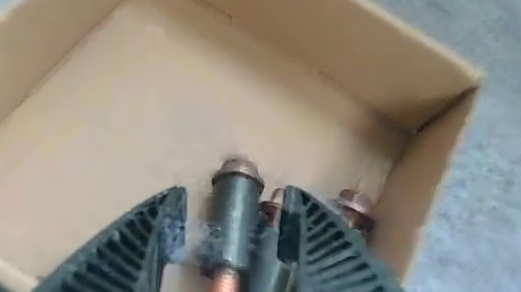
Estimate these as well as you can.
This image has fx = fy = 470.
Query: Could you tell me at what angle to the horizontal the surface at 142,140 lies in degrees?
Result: 1°
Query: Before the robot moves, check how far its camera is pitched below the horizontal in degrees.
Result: 64°
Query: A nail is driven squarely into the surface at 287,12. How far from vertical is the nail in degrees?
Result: 88°
